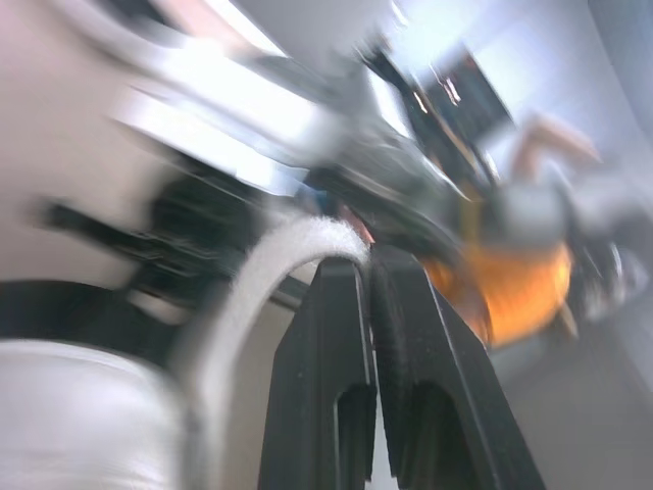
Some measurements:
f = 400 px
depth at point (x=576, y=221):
15 inches.
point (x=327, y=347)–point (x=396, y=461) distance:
1 inch.
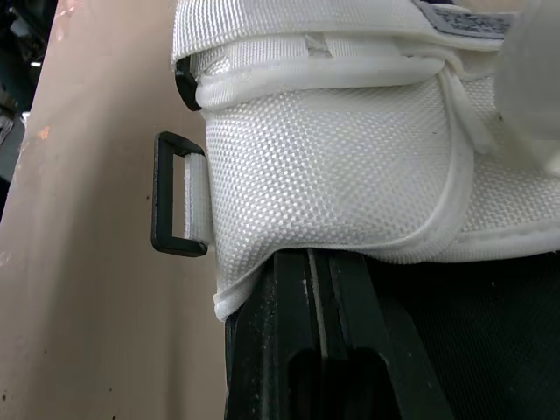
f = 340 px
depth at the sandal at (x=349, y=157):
3 inches.
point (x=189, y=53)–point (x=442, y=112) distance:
3 inches.
